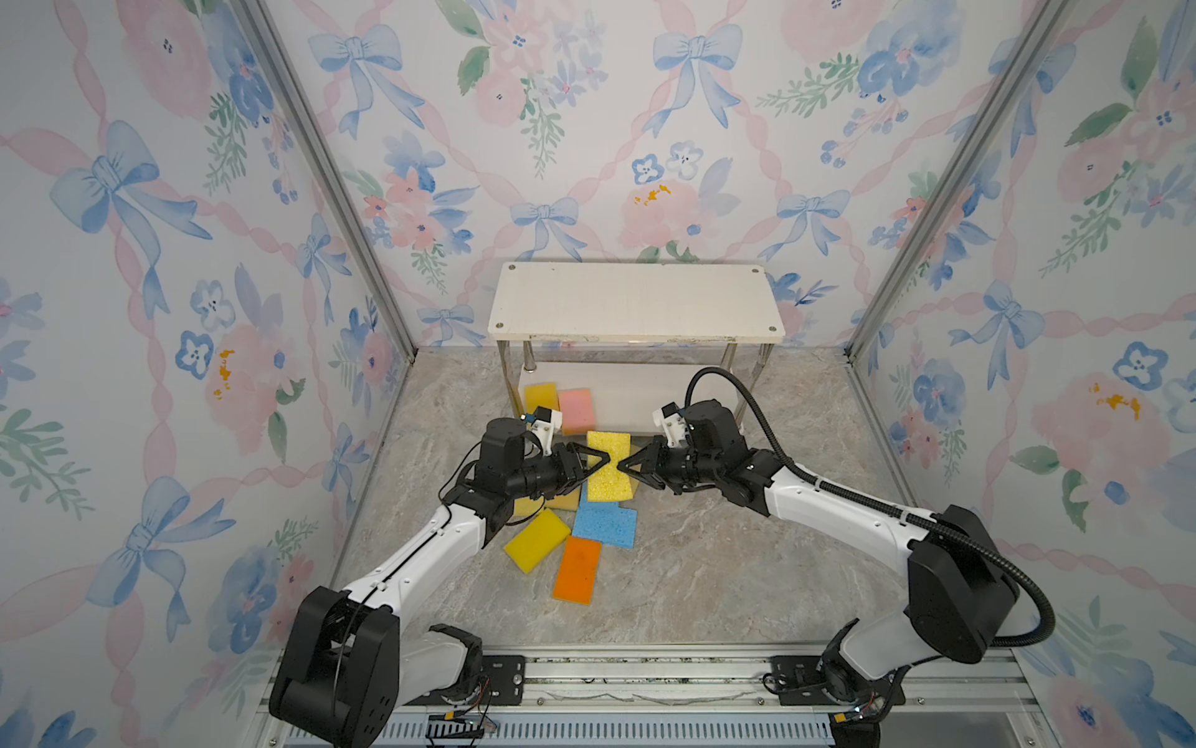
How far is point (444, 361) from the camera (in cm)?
121.7
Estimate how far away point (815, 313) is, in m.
1.183
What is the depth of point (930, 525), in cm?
46.8
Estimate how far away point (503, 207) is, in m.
0.971
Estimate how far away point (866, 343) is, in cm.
121.2
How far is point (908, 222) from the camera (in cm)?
99.3
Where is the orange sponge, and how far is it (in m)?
(576, 580), 0.855 m
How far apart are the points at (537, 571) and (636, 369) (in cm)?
49.7
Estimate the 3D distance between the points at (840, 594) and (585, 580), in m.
0.461
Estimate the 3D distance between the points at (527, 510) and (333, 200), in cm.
71.8
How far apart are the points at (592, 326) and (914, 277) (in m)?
0.770
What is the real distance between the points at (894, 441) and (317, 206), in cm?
134.2
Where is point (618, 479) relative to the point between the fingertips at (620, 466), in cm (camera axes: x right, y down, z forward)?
-0.4, 1.9, -1.6
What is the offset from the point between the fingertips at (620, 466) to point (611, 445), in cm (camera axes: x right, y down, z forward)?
-1.5, -3.6, 1.1
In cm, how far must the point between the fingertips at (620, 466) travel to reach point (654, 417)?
10.3
